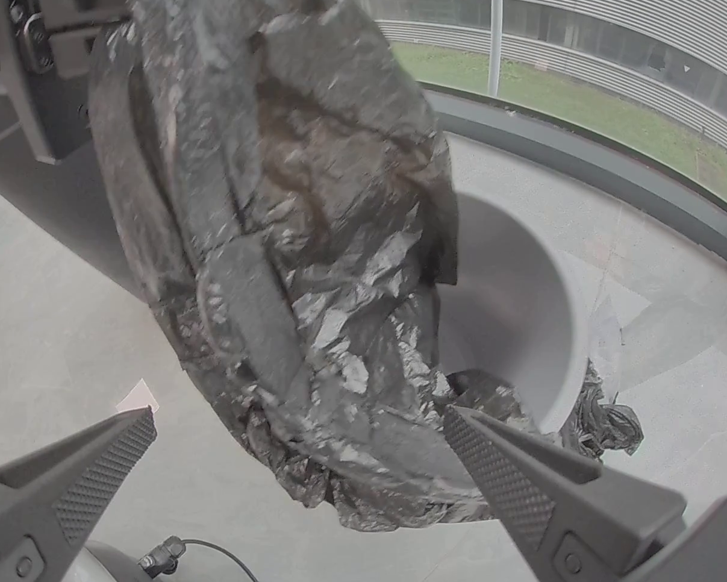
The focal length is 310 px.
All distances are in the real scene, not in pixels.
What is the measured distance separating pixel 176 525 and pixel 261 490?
0.145 meters

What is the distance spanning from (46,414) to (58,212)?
53.5 centimetres

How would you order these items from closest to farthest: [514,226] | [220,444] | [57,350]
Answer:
[514,226], [220,444], [57,350]

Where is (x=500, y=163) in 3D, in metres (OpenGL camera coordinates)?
(0.271, 0.233, -0.561)

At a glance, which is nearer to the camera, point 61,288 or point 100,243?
point 100,243

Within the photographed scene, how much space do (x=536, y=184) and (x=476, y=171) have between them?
11.4cm

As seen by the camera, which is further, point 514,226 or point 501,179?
point 501,179

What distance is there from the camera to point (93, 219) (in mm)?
251

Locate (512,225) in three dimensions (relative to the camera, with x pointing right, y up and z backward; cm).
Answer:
(11.6, 4.7, -23.3)

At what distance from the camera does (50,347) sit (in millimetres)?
509

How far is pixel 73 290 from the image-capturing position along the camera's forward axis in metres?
0.582

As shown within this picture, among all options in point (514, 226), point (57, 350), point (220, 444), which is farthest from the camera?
point (57, 350)

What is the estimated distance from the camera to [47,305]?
0.569m

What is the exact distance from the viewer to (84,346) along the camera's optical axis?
50.1 centimetres

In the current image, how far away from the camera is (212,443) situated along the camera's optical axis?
1.295ft

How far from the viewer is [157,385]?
448 mm

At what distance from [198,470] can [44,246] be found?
95.9 centimetres

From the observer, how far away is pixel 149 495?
35.5 cm

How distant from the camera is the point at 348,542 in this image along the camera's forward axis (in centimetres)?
33.7

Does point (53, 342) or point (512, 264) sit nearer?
point (512, 264)

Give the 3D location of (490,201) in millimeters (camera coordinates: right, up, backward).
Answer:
(102, 67, -239)

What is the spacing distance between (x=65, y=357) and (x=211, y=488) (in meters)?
0.479

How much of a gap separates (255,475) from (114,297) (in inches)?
19.68
